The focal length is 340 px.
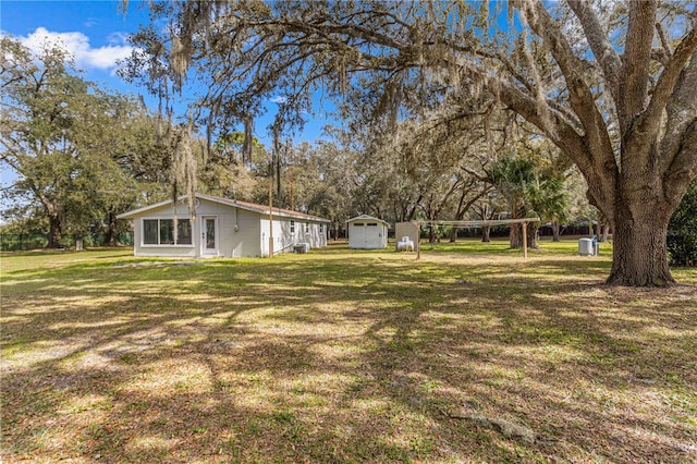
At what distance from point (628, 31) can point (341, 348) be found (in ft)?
20.7

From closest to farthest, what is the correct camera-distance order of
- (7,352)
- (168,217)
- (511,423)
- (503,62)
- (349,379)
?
(511,423) < (349,379) < (7,352) < (503,62) < (168,217)

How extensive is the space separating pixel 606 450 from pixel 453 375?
3.52 feet

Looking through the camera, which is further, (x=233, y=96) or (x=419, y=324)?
(x=233, y=96)

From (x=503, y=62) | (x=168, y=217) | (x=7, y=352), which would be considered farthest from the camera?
(x=168, y=217)

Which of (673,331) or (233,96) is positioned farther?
(233,96)

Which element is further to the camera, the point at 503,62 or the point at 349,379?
the point at 503,62

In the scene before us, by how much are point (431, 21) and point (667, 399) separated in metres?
5.18

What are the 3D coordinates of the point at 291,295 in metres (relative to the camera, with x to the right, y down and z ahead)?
(-1.05, 1.17, 6.22)

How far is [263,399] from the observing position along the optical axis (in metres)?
2.38

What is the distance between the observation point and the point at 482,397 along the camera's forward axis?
2.36m

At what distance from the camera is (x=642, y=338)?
348 centimetres

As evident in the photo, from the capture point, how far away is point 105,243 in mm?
26719

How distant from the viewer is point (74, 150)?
20875 mm

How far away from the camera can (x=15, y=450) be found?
1.87 metres

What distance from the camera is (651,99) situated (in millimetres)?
5168

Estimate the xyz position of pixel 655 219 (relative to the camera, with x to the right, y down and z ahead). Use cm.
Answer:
(501, -20, 554)

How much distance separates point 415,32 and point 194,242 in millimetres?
12318

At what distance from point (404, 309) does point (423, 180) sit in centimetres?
1503

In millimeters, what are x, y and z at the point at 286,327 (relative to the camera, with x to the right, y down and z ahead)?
(-756, 1171, 4164)

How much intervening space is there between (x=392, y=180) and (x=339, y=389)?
21.1 metres

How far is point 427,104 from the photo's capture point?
7.55 metres

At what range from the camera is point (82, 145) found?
795 inches
